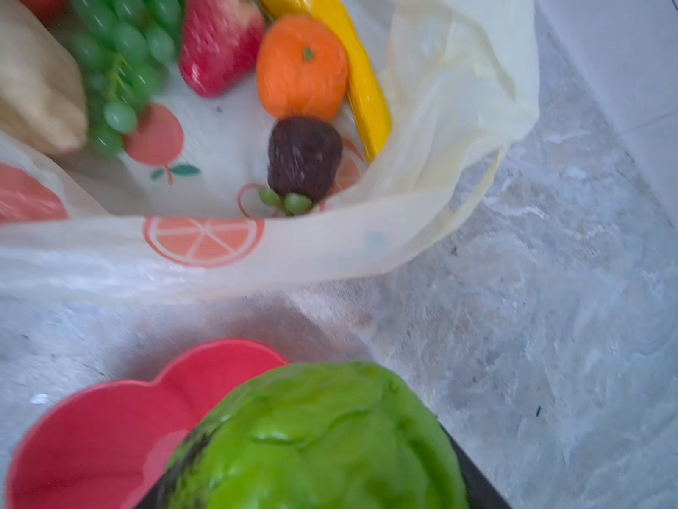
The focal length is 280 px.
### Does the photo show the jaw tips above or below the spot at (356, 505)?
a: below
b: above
b

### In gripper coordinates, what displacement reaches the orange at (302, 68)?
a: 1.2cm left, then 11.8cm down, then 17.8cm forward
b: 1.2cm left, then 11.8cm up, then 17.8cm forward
b

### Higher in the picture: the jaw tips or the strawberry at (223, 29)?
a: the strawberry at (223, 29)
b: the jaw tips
a

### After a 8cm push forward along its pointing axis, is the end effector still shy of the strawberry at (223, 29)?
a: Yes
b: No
a

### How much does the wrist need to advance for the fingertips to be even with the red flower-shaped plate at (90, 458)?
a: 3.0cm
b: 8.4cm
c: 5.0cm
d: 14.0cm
c

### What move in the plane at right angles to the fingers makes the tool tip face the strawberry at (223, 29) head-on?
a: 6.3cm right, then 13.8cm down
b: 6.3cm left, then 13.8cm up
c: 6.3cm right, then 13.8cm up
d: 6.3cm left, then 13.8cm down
b

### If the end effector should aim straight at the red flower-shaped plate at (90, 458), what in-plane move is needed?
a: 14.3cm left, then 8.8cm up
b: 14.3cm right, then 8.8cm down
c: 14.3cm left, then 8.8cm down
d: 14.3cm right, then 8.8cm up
c

